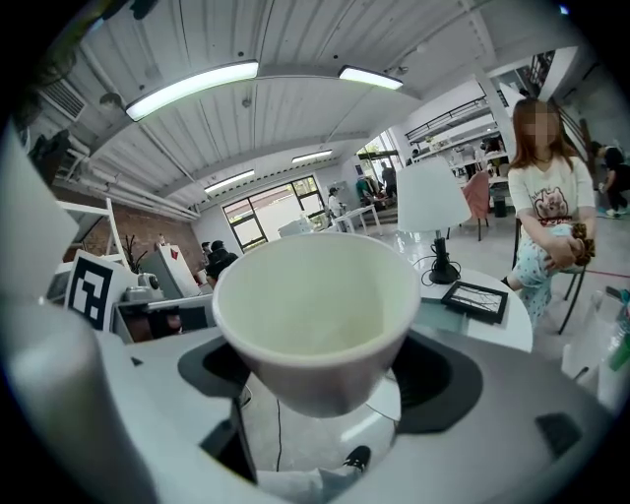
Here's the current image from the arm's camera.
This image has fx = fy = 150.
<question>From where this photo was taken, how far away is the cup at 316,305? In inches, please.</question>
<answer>3.7 in.</answer>
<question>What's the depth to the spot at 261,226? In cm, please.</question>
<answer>462.4 cm.</answer>
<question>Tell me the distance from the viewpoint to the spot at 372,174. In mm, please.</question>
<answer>4938 mm.</answer>
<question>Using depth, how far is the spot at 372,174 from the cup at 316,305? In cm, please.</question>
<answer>596.3 cm.</answer>
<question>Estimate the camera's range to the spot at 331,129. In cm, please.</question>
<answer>302.3 cm.</answer>
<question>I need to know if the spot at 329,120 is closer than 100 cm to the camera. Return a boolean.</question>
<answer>False</answer>
